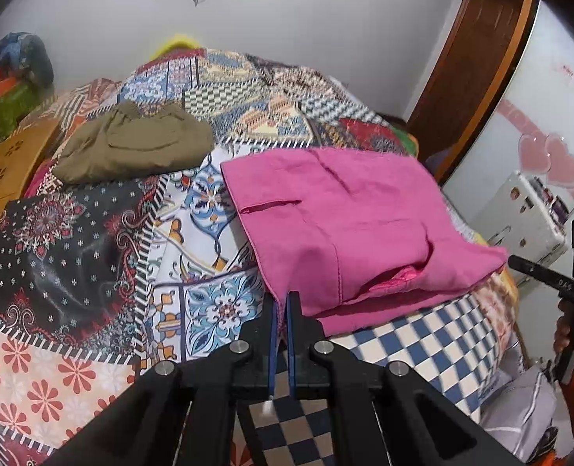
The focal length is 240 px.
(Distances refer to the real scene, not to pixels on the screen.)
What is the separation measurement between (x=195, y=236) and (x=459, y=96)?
7.402ft

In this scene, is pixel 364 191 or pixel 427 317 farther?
pixel 364 191

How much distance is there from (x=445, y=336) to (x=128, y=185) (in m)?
0.343

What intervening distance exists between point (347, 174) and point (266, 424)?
0.203 metres

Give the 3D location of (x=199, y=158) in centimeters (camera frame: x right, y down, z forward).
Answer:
(-12.0, -10.4, 30.6)

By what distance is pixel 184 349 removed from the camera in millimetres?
136

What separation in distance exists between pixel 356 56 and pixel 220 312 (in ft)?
6.596

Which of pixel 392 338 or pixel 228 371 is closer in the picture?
pixel 228 371

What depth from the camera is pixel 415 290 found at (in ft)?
0.506

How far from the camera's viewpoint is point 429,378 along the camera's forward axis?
114mm

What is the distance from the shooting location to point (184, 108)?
0.459m

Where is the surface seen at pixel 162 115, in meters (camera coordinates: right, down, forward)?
(-0.231, -0.222, 0.370)

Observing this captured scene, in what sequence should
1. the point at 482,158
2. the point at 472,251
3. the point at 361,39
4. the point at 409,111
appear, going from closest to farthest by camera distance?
the point at 472,251, the point at 482,158, the point at 361,39, the point at 409,111

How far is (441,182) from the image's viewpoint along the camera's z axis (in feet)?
4.176

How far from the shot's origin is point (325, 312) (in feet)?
0.456

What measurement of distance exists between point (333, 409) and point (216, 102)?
59.8 cm

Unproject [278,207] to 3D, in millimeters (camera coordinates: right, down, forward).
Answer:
(-6, -19, 179)

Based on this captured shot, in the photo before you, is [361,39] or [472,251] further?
[361,39]

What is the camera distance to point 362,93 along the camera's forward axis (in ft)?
5.844

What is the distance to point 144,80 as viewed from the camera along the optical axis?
47.0 centimetres

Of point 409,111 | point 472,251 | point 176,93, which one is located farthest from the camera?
point 409,111

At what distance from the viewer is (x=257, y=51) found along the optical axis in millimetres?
1244

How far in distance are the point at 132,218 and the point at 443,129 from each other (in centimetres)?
227.6
